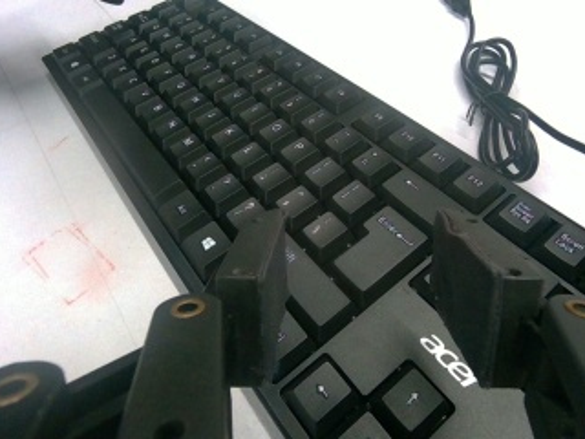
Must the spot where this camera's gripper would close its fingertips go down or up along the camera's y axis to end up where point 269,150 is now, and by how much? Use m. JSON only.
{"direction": "up", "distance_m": 0.041}

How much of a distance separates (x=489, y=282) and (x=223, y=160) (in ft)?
0.48

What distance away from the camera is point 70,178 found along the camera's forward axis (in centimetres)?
22.7

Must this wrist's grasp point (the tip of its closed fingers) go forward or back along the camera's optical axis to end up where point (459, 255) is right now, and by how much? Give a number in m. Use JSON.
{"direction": "back", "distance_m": 0.029}

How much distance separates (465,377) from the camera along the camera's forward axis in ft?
0.38

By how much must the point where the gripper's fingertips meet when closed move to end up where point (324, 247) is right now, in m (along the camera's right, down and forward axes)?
(-0.006, 0.002, 0.037)

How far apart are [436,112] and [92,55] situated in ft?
0.74

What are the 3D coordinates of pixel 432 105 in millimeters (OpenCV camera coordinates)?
(81, -66, 223)

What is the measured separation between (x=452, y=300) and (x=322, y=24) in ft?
0.86

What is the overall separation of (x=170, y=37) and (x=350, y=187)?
0.615 feet

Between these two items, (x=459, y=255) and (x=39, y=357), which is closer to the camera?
(x=459, y=255)

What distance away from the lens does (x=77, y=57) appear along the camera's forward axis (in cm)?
27.5

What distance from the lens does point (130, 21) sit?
296 millimetres

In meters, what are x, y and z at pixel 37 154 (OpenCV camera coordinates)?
(-0.149, -0.038, 0.244)

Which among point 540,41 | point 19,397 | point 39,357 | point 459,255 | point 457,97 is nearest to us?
point 19,397

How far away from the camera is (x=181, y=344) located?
0.06 metres

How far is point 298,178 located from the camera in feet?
0.58

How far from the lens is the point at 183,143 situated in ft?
0.65

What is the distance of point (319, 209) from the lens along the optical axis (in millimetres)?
162

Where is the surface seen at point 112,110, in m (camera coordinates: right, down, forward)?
(-0.101, -0.061, 0.231)

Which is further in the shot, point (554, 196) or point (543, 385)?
point (554, 196)

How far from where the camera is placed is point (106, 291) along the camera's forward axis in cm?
17.7

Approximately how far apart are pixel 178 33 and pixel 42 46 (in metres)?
0.13

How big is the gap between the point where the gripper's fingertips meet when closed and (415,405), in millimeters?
49

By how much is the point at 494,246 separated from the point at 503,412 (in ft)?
0.21

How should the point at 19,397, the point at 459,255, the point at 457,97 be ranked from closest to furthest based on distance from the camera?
the point at 19,397 → the point at 459,255 → the point at 457,97
